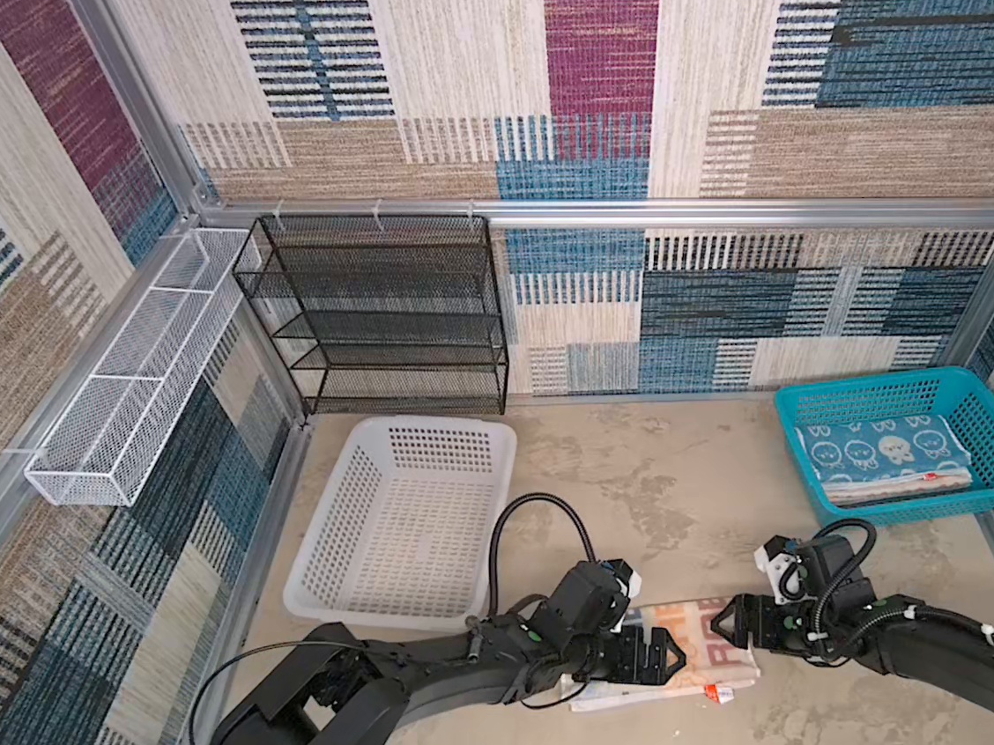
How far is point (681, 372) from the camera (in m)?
1.24
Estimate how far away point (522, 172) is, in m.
0.93
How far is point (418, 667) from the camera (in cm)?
52.4
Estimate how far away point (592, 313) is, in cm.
113.5
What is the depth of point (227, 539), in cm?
103.5
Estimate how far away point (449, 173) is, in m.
0.93
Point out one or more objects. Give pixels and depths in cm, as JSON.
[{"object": "blue bunny pattern towel", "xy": [893, 453], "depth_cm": 109.9}, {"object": "black wire shelf rack", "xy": [368, 313], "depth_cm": 111.9}, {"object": "white wire mesh tray", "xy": [185, 308], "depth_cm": 87.1}]
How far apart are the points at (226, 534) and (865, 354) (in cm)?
111.5
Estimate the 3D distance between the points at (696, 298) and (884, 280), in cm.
30.4
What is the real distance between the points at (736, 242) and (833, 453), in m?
0.38
